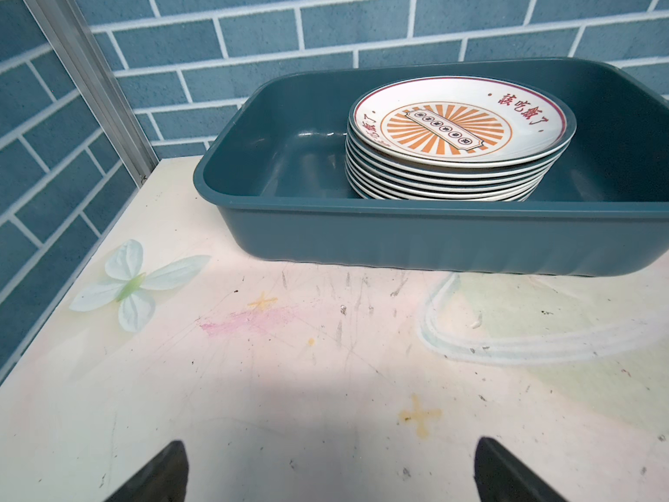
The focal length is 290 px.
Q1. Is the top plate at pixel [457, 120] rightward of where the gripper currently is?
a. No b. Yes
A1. b. Yes

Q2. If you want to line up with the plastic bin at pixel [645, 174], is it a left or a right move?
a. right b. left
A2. a. right

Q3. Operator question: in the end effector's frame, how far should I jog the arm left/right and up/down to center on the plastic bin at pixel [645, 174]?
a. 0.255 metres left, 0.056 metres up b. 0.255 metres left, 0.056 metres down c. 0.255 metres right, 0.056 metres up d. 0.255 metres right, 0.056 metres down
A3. c. 0.255 metres right, 0.056 metres up

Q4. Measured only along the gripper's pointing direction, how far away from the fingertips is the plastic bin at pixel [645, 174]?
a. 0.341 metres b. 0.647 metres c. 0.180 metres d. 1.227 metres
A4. c. 0.180 metres

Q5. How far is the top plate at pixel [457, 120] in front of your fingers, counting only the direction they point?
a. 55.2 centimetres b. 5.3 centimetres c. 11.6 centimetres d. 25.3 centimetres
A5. d. 25.3 centimetres

